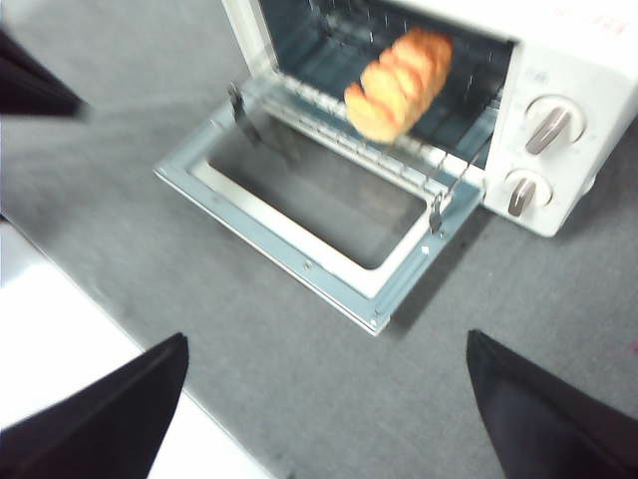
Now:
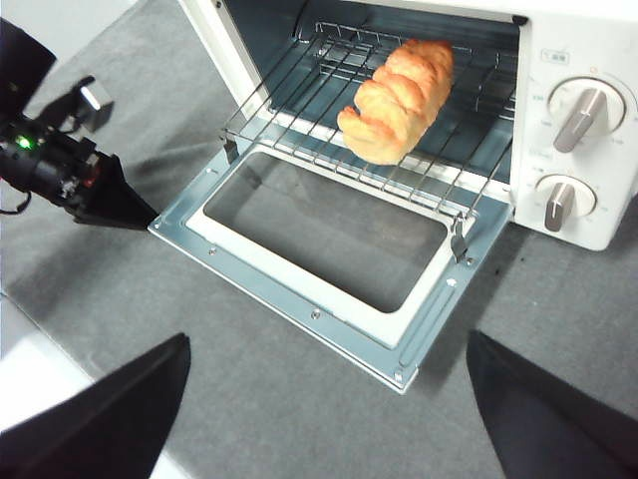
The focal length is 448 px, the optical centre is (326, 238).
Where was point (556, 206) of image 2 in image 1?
[519, 196]
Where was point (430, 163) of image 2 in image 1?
[420, 143]
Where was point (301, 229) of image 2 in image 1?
[296, 188]
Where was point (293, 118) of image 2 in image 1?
[300, 82]
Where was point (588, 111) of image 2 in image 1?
[556, 125]
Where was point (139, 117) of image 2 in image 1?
[142, 57]
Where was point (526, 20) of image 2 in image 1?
[518, 43]
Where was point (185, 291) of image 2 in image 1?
[185, 233]
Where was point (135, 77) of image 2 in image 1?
[138, 15]
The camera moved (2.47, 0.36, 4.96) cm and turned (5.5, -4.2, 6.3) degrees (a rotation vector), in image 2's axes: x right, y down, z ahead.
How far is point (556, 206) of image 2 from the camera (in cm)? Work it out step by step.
Same point in image 1: (519, 196)
Lens distortion: small
Without the rotation = (519, 196) rotated by (-5.5, 4.2, -6.3) degrees = (554, 215)
Parallax in y = 215 − 206 = 9 px, too small to triangulate
Depth ≈ 27.7 cm
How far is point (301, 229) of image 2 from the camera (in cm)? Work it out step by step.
Same point in image 1: (296, 188)
Lens distortion: small
Without the rotation = (296, 188) rotated by (-5.5, 4.2, -6.3) degrees = (326, 233)
Parallax in x = 326 − 301 = 25 px
Pixels from centre = 326 − 326 = 0 px
Depth = (focal length × move right − pixels from centre × move ahead) ÷ parallax = (448 × 2.47 − 0 × 4.96) ÷ 25 = (1106.56 − 0) ÷ 25 = 1106.56 ÷ 25 = 44.3 cm
